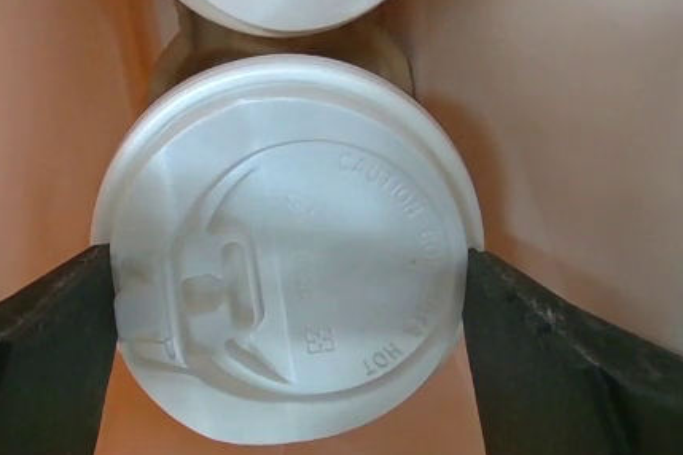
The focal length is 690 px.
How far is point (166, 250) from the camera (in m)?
0.142
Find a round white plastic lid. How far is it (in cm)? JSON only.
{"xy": [288, 226], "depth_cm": 14.5}
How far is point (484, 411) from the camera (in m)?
0.127
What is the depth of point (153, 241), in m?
0.141
